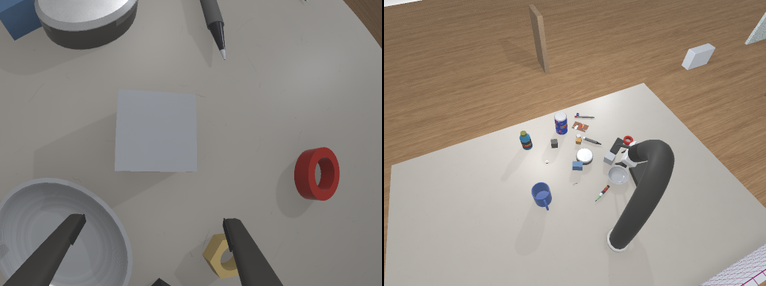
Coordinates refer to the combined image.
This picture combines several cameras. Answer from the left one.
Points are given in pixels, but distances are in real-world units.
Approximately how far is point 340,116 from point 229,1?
0.19 m

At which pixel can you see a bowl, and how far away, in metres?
[84,263], 0.129 metres

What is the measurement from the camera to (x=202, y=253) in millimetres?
159

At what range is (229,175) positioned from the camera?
0.17 metres

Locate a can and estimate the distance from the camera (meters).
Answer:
[88, 3], 0.122 meters

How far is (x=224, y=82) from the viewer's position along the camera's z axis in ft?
0.60

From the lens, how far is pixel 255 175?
181 mm

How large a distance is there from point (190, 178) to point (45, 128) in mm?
114

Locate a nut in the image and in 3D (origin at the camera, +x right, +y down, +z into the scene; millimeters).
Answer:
(215, 254), at (18, 80, 144)

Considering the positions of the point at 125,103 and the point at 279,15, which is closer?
the point at 125,103

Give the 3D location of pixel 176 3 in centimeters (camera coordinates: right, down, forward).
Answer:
(-1.2, -13.3, 18.2)

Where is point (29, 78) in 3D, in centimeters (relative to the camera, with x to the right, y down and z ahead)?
(-12.6, -5.0, 13.6)

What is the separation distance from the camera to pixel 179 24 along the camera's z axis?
7.06 inches

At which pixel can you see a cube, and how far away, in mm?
[156,132], 116 mm

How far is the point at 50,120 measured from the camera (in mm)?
138

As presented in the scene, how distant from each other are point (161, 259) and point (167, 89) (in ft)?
0.43

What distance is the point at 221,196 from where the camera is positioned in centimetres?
16.9

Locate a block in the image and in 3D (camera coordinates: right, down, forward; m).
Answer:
(16, 3), at (-0.126, -0.101, 0.102)

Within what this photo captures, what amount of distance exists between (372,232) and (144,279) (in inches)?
12.45

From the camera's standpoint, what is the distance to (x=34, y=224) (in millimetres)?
122
